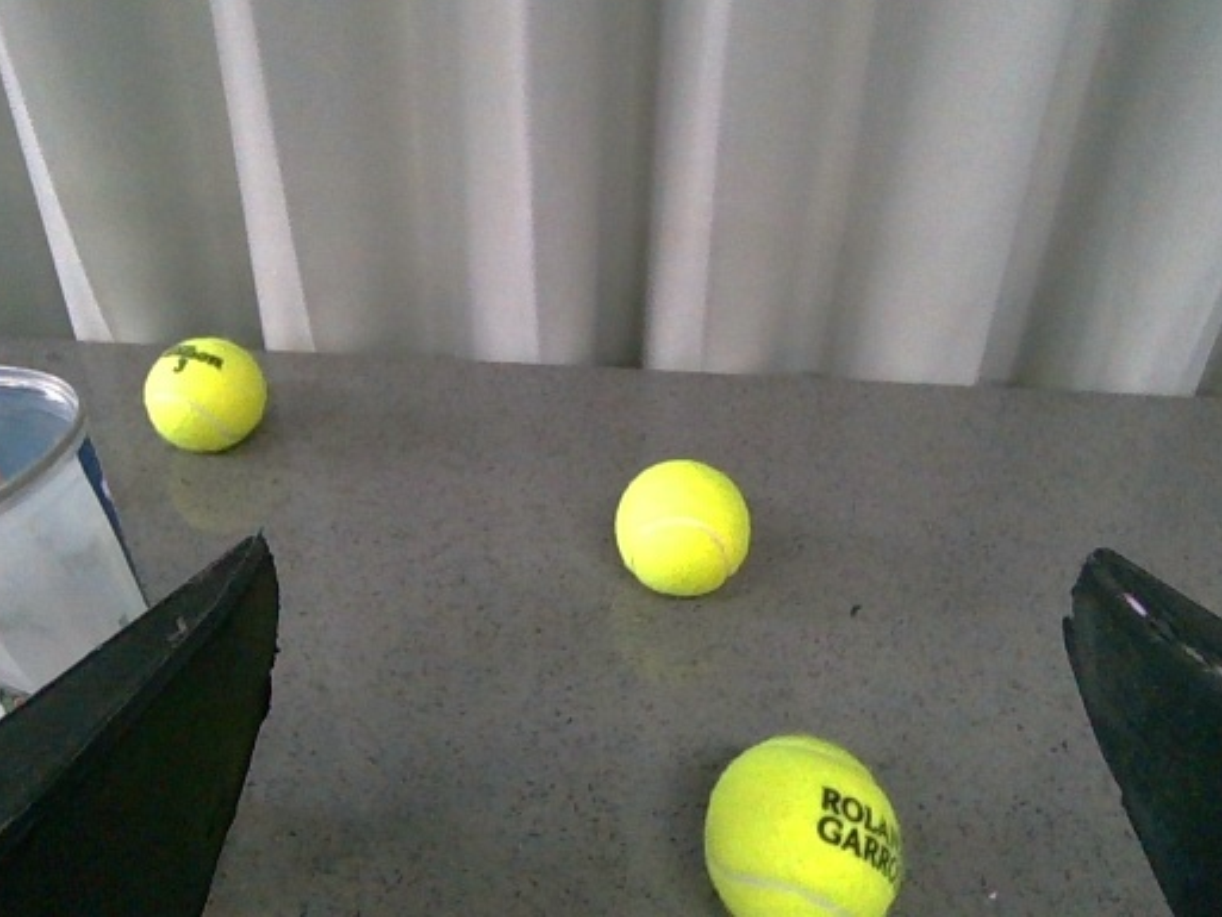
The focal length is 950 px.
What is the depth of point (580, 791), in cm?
38.4
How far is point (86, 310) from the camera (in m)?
0.681
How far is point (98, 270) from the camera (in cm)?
66.0
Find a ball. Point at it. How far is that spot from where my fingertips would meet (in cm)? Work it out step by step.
Where the fingertips would meet: pixel (654, 570), depth ≈ 10.0 cm
Ball: pixel (803, 834), depth ≈ 30.4 cm
Ahead = object depth - fingertip depth = 30.4 - 10.0 = 20.4 cm
Right of the fingertips ≈ 6.4 cm
Down from the fingertips ≈ 13.2 cm
Straight-line distance = sqrt(ahead^2 + right^2 + down^2) = sqrt(20.4^2 + 6.4^2 + 13.2^2) = 25.1 cm
